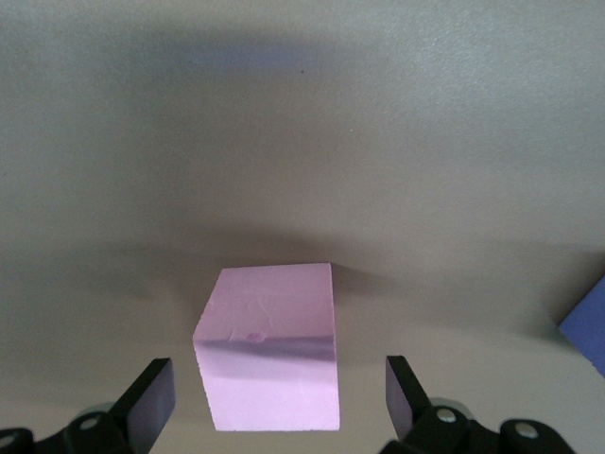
the point at [495, 244] z-depth: 19.2 centimetres.
the point at [274, 26] z-depth: 15.4 centimetres.
the point at [67, 81] z-depth: 16.8 centimetres.
the point at [429, 113] z-depth: 16.6 centimetres.
